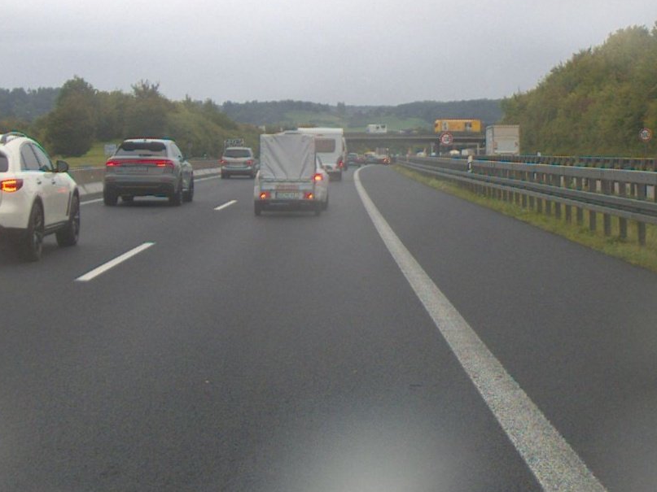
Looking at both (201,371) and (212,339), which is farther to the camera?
(212,339)

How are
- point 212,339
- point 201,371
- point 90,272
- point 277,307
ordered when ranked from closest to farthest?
point 201,371 < point 212,339 < point 277,307 < point 90,272

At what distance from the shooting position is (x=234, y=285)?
1463 centimetres

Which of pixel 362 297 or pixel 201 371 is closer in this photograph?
pixel 201 371

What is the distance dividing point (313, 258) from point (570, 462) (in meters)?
11.8

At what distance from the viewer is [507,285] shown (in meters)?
15.1

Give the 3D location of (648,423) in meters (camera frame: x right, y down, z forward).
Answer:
(1.83, 0.96, 7.56)

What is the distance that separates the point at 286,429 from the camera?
7283 mm

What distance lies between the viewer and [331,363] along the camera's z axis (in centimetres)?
954

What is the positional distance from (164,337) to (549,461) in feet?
15.9

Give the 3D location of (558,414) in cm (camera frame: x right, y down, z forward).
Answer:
(134, 93, 773)

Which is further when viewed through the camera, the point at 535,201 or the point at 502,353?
the point at 535,201

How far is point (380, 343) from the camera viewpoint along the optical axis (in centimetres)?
1041

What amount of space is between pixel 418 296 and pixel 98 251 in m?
7.02

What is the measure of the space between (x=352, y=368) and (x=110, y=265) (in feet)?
27.5

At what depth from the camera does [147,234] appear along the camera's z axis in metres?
23.4

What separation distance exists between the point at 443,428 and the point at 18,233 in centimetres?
1020

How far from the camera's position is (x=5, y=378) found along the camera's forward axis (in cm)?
885

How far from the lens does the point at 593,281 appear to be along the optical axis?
50.9 feet

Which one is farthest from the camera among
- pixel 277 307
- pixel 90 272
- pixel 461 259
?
pixel 461 259

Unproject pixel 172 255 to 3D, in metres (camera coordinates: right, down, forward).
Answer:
(-2.21, 0.13, 18.68)

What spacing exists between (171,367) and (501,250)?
11433 millimetres

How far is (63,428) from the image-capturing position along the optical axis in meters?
7.34
